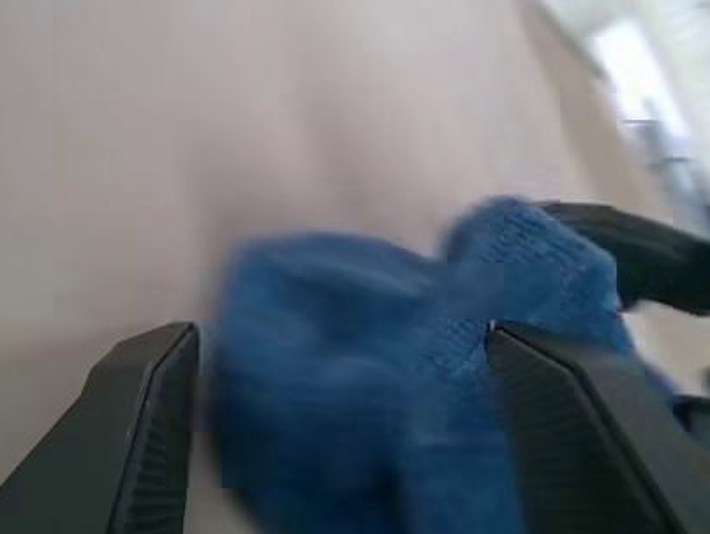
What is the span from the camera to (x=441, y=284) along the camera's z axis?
0.118 metres

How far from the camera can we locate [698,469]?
66 millimetres

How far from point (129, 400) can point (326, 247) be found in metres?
0.076

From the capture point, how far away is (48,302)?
0.301 ft

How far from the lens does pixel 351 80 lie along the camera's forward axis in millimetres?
210

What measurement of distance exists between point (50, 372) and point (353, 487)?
0.171 feet

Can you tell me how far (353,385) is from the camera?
0.112 m

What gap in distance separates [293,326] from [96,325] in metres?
0.037

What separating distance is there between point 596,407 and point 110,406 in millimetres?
51

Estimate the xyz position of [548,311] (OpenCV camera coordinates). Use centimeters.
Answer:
(3.0, 0.7, 11.3)

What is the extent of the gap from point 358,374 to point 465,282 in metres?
0.023

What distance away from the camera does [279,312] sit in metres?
0.123

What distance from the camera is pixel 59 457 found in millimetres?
65

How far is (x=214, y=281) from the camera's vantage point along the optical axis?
0.119 m

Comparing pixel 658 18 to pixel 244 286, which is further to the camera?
pixel 658 18

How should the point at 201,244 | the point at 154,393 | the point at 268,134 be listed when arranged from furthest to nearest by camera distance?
the point at 268,134
the point at 201,244
the point at 154,393

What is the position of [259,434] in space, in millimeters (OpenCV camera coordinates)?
(-15, 27, 110)

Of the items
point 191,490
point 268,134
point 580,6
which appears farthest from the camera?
point 580,6

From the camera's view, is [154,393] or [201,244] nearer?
[154,393]

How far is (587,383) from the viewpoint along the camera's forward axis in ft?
0.255

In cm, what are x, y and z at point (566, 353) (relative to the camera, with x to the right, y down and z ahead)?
(2.5, 1.0, 8.4)
